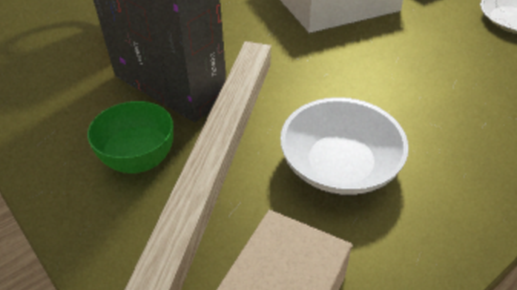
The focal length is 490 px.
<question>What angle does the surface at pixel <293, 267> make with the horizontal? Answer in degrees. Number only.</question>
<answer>0</answer>
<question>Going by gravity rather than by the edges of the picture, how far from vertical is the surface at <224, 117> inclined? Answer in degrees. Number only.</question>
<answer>90</answer>
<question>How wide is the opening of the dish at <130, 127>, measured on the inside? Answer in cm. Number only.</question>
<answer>6.4</answer>
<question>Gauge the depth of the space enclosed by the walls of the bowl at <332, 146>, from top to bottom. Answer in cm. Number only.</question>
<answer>2.3</answer>
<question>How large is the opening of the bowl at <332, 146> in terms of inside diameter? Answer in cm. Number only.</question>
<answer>9.7</answer>
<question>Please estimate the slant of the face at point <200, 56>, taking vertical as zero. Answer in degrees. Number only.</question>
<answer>0</answer>
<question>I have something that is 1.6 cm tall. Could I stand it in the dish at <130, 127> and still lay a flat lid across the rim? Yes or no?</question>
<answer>Yes.</answer>
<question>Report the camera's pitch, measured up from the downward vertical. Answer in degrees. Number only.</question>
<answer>44</answer>
